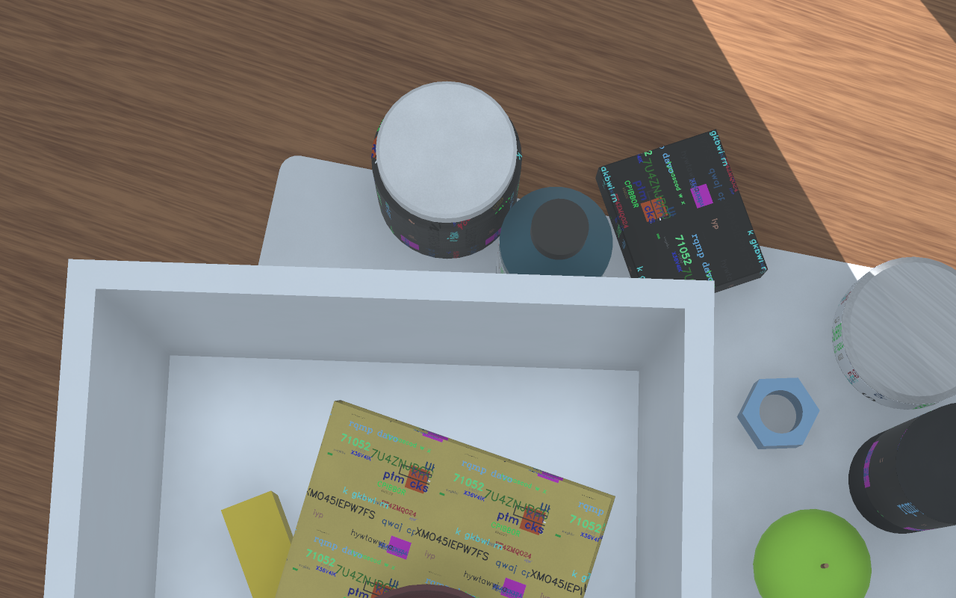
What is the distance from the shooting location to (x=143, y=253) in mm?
1060

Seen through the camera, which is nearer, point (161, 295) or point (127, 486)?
point (161, 295)

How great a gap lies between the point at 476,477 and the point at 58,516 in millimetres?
227

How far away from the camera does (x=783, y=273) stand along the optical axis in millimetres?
1061

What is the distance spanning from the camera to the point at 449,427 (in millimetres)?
1040

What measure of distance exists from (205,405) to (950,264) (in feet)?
1.461

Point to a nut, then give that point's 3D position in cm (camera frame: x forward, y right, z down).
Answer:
(795,397), at (103.0, 18.2, 5.6)

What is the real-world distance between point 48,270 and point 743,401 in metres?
0.415

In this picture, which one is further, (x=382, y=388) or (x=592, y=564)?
(x=382, y=388)

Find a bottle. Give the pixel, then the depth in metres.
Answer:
(555, 235), 0.934 metres

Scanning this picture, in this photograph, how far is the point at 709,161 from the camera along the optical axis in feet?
3.422

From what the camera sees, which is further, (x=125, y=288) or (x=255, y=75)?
(x=255, y=75)

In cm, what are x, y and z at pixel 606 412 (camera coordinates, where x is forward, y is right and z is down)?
(104.2, 7.5, 6.6)

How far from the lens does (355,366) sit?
1045 millimetres

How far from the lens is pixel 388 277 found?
0.834m

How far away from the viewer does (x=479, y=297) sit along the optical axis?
2.733ft

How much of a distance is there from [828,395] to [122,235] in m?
0.425

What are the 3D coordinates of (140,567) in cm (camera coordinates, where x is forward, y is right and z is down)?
(97.3, -18.3, 14.5)

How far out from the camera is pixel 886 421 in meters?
1.046
